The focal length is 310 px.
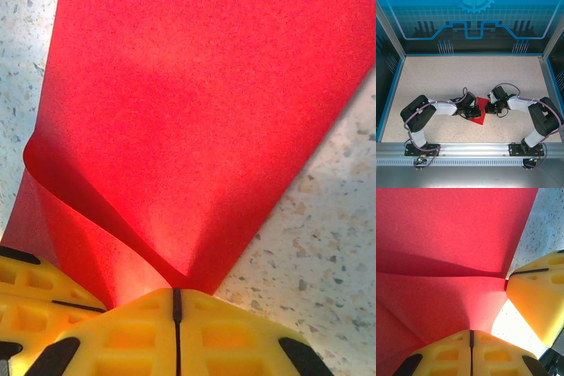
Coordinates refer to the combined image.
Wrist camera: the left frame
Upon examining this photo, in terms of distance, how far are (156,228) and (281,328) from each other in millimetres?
49

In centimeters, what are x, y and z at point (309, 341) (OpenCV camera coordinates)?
(3.3, 4.2, 8.4)

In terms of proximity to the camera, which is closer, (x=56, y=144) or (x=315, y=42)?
(x=315, y=42)

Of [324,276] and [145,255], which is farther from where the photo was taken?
[145,255]

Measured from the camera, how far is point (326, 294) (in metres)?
0.08

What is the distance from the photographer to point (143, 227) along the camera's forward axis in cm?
10.4

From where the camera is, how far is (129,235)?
0.354 feet

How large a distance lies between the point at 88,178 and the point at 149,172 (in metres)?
0.03

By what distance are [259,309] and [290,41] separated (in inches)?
2.81

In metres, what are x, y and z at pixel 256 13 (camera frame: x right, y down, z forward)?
(0.016, -0.040, 0.071)

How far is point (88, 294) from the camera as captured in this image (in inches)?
4.69

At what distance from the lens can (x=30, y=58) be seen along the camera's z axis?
115 millimetres

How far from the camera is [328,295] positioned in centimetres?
7.9

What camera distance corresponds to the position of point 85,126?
108 mm

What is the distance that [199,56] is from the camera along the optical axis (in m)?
0.08

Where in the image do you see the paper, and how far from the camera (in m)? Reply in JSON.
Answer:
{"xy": [196, 118], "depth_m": 0.085}

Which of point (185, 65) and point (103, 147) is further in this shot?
point (103, 147)

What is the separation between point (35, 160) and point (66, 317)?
0.06m
